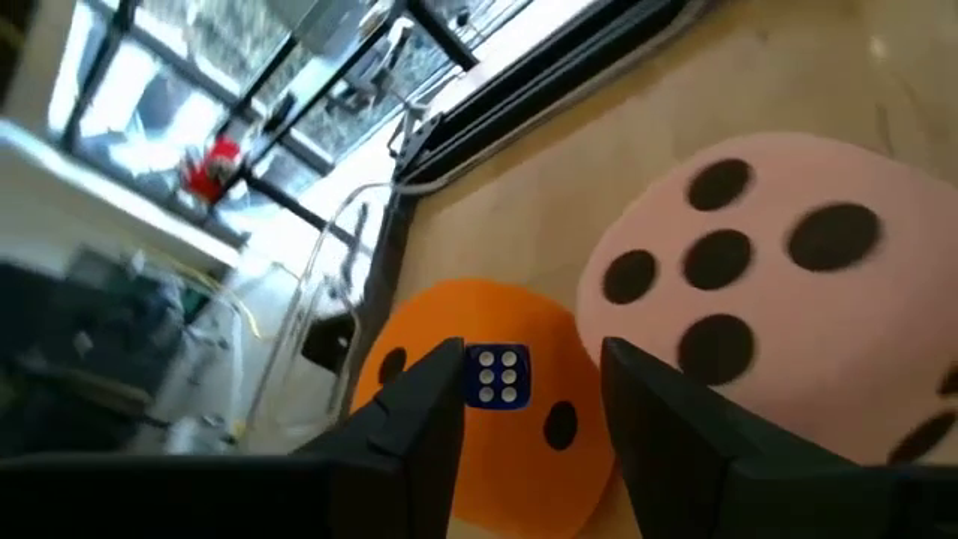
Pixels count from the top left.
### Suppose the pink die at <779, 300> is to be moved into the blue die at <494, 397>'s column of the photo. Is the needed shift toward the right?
No

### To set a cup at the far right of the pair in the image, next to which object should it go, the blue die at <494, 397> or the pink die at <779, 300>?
The pink die

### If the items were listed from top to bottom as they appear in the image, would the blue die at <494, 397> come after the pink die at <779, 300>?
Yes

